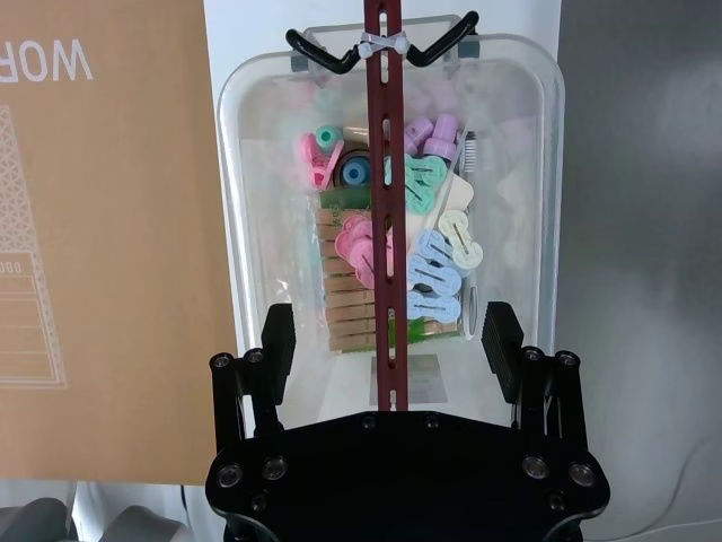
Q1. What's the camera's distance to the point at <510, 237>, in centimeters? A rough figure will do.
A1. 41 centimeters

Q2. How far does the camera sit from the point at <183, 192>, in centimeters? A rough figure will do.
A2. 46 centimeters

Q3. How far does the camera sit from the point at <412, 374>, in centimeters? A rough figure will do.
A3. 39 centimeters

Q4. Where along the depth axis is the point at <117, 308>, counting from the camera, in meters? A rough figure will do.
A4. 0.50 meters

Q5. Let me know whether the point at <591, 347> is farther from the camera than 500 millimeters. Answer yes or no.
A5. yes

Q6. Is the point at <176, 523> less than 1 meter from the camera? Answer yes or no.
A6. yes

